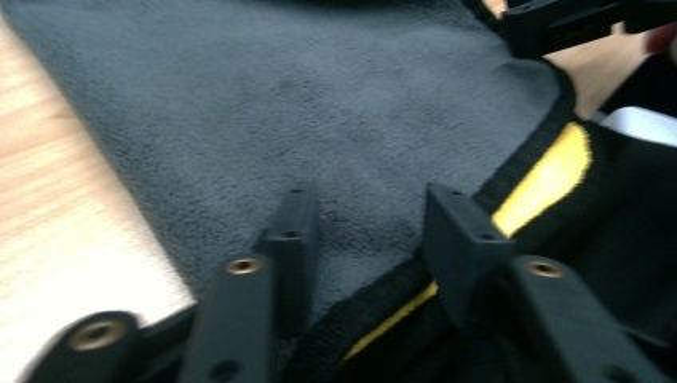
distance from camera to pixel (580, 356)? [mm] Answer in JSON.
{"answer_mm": 46}

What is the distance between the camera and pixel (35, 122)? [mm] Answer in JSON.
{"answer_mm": 130}

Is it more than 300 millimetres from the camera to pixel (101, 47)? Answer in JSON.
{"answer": false}

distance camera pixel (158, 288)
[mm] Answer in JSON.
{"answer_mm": 98}

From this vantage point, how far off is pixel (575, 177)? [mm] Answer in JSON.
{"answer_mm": 137}

